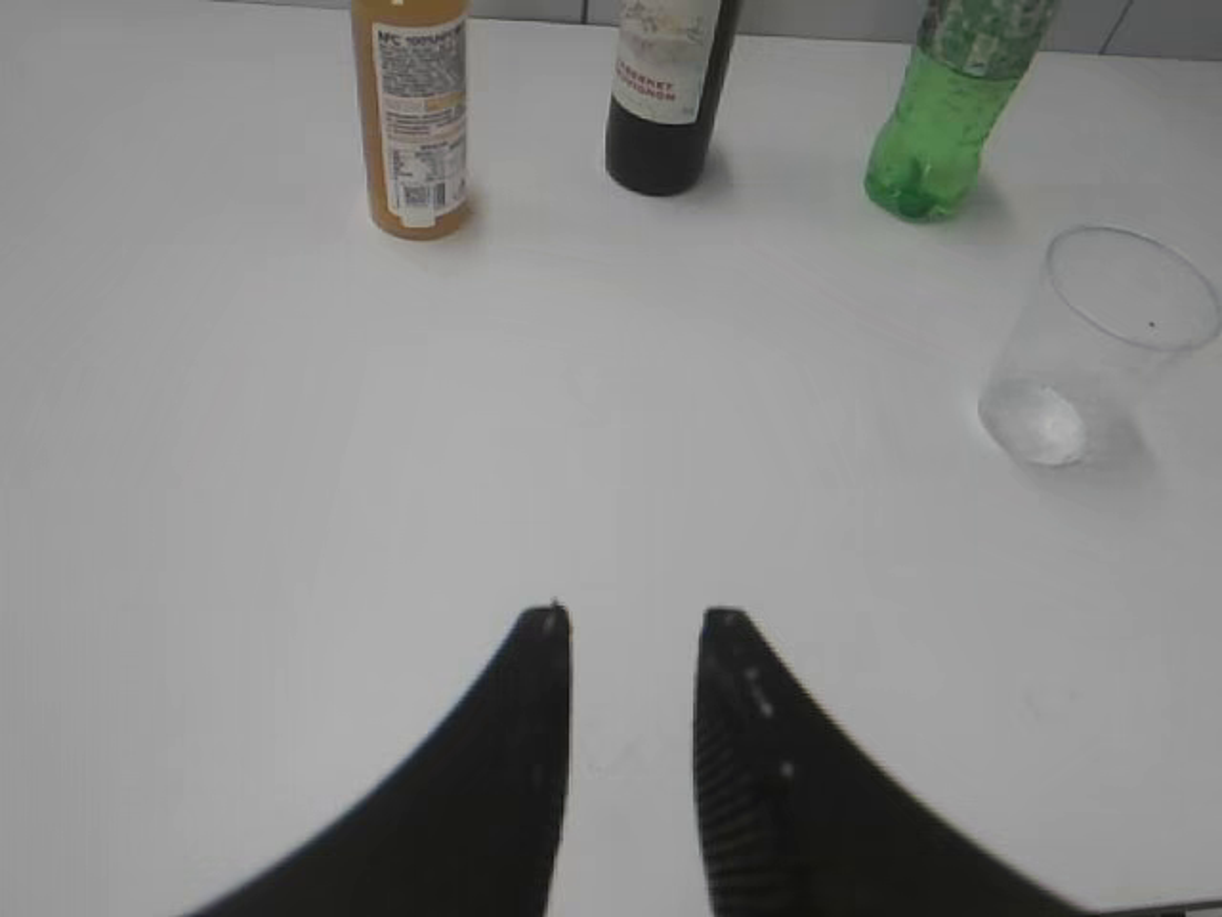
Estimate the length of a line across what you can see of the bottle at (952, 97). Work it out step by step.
Physical size ~ 5.2 cm
Endpoints: (906, 76), (996, 117)
Size in the image = sqrt((996 - 906)**2 + (117 - 76)**2) = 99 px
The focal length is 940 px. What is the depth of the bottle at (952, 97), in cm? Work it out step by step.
Depth = focal length * physical size / size in the image = 940 * 5.2 / 99 = 49.4 cm
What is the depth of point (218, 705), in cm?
31.7
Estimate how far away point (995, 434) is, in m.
0.44
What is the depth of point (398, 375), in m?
0.42
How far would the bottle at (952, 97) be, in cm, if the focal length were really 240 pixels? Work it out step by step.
Depth = focal length * physical size / size in the image = 240 * 5.2 / 99 = 12.6 cm
